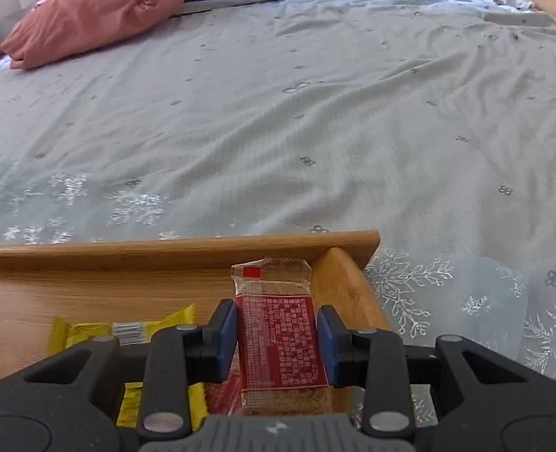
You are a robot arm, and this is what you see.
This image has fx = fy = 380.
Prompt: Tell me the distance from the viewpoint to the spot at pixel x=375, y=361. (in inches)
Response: approximately 3.2 inches

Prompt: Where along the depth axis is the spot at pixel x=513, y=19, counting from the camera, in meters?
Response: approximately 0.653 meters

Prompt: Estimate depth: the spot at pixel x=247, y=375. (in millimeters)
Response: approximately 127 millimeters

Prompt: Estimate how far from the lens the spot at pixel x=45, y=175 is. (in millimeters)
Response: approximately 344 millimeters

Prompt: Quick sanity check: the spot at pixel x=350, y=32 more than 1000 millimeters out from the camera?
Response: no

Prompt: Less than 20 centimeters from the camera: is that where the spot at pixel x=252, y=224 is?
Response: no

